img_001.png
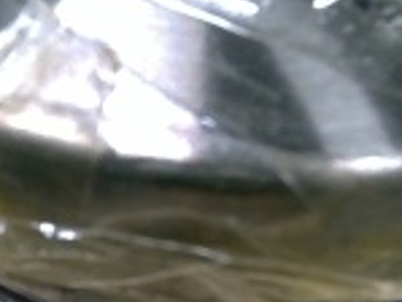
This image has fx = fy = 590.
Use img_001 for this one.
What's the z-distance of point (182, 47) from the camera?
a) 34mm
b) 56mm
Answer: b)
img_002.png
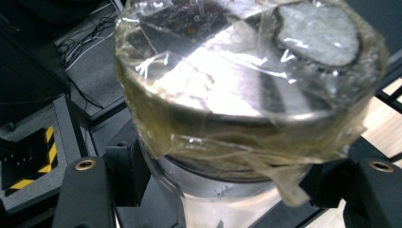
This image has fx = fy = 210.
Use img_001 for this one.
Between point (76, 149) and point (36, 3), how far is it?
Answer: 17mm
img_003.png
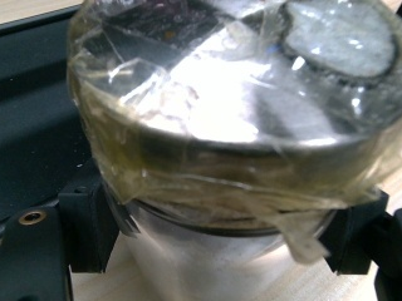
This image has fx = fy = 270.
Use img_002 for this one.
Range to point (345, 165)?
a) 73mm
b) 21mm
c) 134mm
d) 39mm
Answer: a)
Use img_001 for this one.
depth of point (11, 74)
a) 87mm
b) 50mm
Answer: b)
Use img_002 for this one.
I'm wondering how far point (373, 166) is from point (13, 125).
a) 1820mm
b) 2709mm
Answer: a)
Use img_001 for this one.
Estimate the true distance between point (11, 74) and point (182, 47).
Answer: 16mm
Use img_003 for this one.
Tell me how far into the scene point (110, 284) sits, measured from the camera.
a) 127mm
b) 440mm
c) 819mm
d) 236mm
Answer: a)
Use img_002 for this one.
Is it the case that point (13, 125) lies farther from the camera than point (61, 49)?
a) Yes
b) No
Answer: b)
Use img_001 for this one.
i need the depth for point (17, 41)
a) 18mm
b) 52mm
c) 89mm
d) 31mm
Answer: b)
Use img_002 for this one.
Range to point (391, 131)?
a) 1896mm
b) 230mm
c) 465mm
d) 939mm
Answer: c)
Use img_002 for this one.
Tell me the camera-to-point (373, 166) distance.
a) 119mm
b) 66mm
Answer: b)
